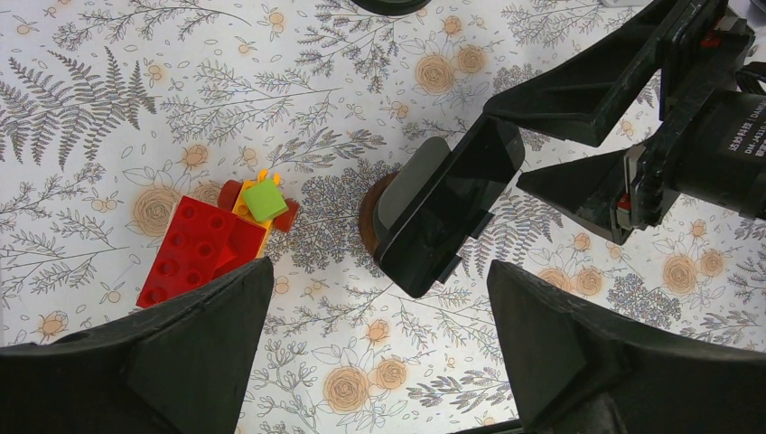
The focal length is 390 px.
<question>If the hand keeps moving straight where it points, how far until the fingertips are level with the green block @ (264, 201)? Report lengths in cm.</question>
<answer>About 11.3 cm</answer>
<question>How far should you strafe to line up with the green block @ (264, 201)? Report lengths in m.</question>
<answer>Left 0.087 m</answer>
